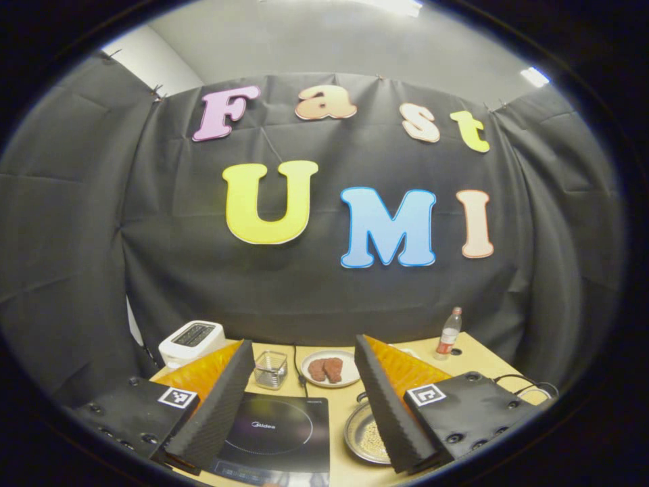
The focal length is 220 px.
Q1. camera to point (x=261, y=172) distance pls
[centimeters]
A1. about 74.3 cm

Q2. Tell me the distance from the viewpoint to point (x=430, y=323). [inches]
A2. about 31.2 in

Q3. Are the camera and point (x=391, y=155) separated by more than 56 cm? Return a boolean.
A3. true

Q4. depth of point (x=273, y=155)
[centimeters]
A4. about 75.6 cm

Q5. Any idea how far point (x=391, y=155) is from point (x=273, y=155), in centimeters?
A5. about 46.2 cm

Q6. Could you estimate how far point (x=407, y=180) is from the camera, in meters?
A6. about 0.775 m

